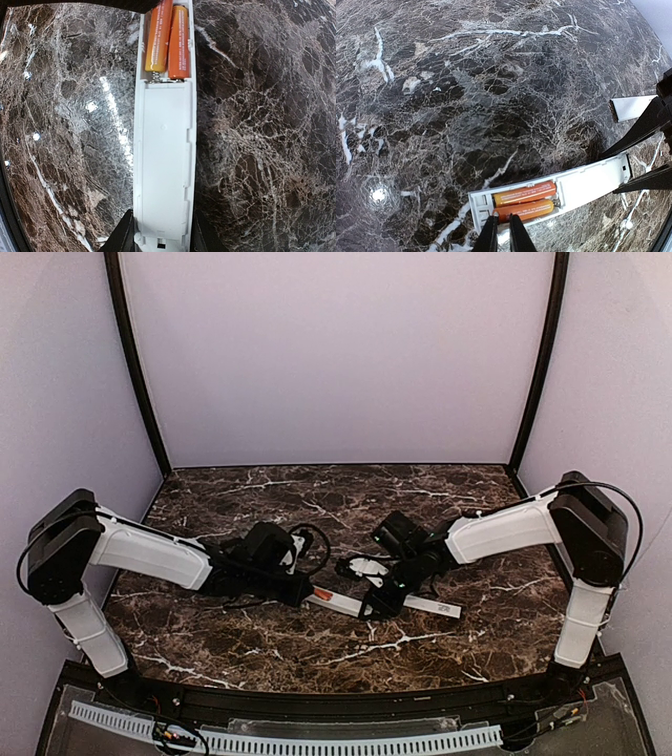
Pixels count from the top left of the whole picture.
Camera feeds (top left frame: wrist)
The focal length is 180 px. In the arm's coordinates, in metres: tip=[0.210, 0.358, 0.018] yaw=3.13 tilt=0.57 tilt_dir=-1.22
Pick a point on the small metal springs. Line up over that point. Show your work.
Small metal springs: at (158, 78)
Spot straight below the gripper: (163, 217)
Gap right in the image ≈ 0.001 m
Gap up in the image ≈ 0.074 m
Image right, in the arm's axes = (cos(yaw), sin(yaw)) = (cos(3.13), sin(3.13)) = (-1.000, 0.012)
Image up, in the arm's axes = (-sin(yaw), cos(yaw)) = (-0.012, -1.000)
Move = gap right × image right + gap up × image up = 0.001 × (-1.000, 0.012) + 0.074 × (-0.012, -1.000) = (-0.002, -0.074) m
Goal = tip + move = (0.210, 0.358) + (-0.002, -0.074) = (0.208, 0.284) m
Distance to move = √((-0.002)² + (-0.074)²) = 0.074 m
Lined up before moving (within 0.02 m)? 0.074 ≥ 0.02, so no
